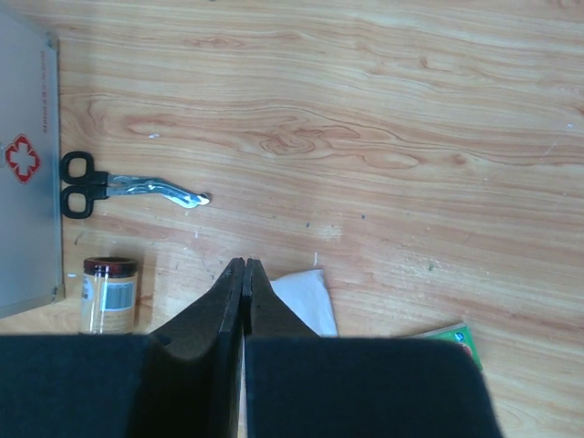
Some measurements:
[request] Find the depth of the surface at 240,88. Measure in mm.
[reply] Approx. 338 millimetres.
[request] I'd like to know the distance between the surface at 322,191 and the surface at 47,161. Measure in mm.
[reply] Approx. 247 millimetres.
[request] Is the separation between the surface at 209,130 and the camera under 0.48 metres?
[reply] Yes.
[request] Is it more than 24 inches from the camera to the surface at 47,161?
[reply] No.
